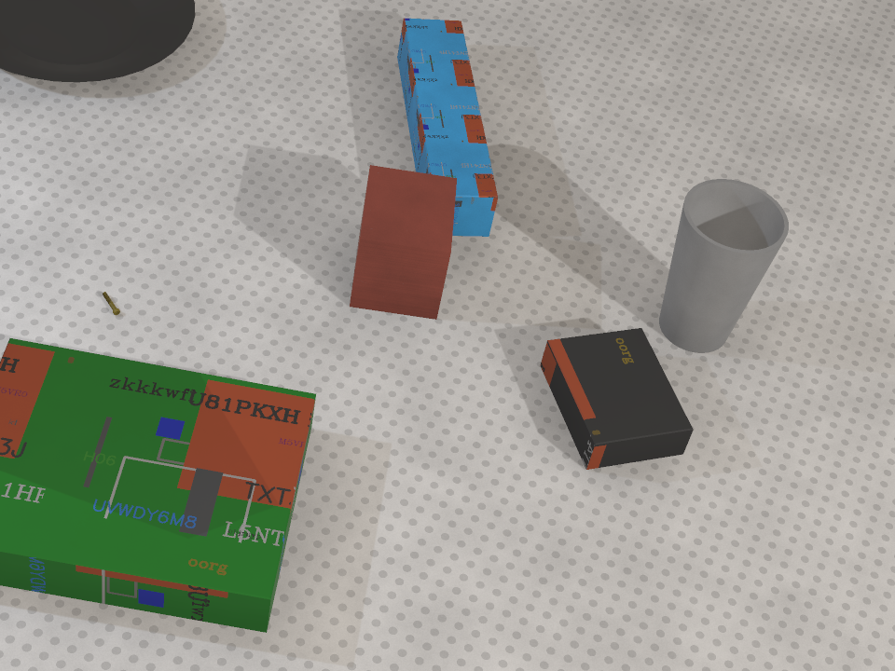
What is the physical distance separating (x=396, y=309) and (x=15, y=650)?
0.350 metres

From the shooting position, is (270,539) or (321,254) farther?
(321,254)

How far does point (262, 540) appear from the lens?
918 mm

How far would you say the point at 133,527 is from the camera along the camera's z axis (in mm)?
911

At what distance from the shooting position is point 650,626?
0.961m

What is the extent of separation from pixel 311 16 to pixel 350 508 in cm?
49.2

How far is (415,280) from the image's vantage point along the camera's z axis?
1079 mm

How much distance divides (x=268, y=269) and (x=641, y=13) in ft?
1.509

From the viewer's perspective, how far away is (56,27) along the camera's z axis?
1249 mm

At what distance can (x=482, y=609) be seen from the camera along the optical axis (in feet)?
3.123

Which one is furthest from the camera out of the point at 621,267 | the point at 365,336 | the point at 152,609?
the point at 621,267

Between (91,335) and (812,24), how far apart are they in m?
0.713

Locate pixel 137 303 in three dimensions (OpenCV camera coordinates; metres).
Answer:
(-0.206, -0.021, 1.074)

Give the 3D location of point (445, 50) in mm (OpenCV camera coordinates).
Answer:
(-2, -219, 1244)

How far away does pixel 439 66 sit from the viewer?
122.9 centimetres

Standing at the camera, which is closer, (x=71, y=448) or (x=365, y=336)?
(x=71, y=448)

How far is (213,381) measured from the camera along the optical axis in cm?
99.2
